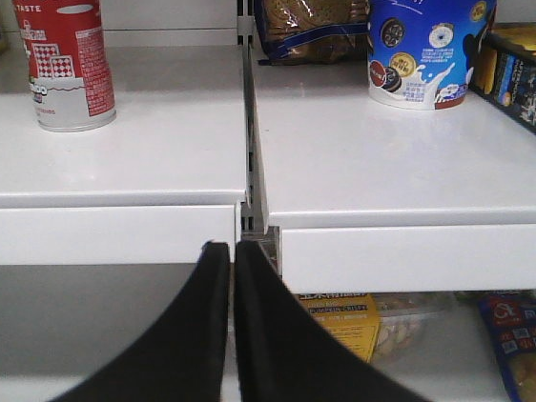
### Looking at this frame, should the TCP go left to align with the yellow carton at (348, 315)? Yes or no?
No

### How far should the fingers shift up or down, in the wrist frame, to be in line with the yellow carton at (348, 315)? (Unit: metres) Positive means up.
-0.219

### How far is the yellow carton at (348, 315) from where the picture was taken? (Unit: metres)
0.434

